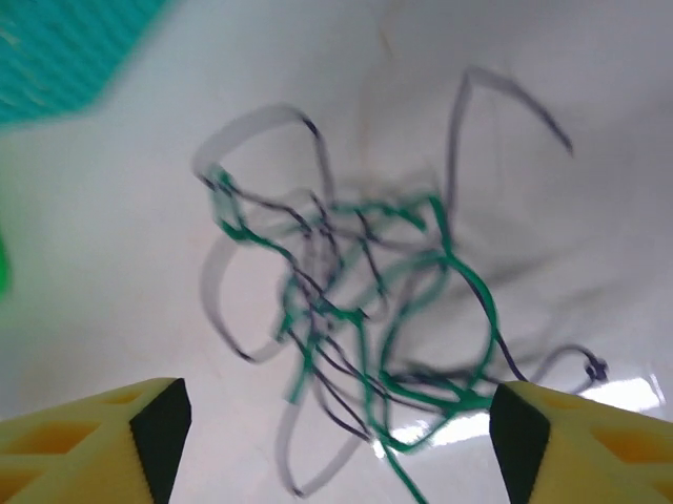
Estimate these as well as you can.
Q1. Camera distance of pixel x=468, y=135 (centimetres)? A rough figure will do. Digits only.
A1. 15

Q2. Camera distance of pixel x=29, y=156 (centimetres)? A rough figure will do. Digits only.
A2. 29

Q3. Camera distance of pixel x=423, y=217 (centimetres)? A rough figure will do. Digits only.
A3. 16

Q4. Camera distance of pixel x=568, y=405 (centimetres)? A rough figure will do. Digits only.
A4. 8

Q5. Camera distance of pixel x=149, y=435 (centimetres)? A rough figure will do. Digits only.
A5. 8

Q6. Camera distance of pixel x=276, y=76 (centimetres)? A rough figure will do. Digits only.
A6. 18

